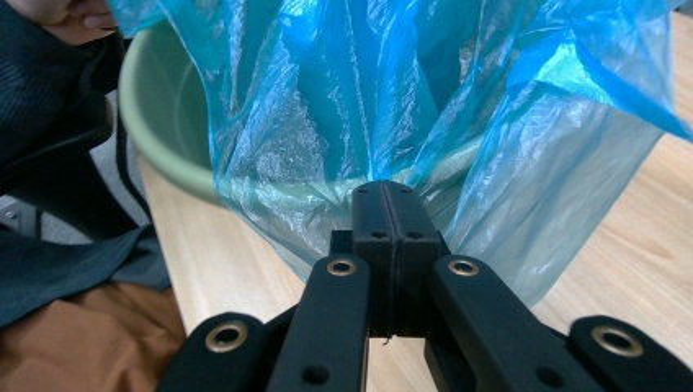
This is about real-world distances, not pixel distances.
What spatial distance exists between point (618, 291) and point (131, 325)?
405mm

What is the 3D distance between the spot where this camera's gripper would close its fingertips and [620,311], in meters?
0.242

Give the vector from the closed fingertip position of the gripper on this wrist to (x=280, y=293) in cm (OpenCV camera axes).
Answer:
(-6.5, 7.7, 19.3)

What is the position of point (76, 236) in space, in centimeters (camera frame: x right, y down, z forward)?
(-92.8, 13.9, 121.2)

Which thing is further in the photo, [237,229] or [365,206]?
[237,229]

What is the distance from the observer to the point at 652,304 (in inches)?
9.74

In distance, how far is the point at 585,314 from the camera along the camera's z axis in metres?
0.252

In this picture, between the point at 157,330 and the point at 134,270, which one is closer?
the point at 157,330

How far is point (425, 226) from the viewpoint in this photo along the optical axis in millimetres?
83

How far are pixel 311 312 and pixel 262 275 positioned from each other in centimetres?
27.1

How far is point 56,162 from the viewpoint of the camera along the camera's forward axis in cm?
37.9

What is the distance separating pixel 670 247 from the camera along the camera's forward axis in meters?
0.264

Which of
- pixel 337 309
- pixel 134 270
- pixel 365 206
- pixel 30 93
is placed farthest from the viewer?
pixel 134 270

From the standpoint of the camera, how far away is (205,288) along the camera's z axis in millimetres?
322

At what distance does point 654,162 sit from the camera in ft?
0.990

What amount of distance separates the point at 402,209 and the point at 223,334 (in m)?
0.052

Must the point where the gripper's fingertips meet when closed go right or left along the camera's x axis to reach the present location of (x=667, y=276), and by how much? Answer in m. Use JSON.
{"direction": "right", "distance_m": 0.223}

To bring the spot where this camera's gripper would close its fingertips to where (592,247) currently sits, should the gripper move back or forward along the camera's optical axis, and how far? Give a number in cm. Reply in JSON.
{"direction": "forward", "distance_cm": 16.3}

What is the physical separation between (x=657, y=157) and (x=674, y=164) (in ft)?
0.039

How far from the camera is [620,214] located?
0.935 feet

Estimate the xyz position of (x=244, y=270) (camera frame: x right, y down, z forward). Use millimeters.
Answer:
(-93, 68, 324)

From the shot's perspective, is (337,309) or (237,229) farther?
(237,229)

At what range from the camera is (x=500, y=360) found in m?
0.050

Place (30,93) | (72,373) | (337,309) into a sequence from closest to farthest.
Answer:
(337,309) < (72,373) < (30,93)

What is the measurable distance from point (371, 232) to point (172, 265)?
0.318m

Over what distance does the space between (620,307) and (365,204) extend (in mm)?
256

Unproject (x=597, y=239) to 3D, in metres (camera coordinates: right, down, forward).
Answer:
(0.198, 0.035, 0.278)
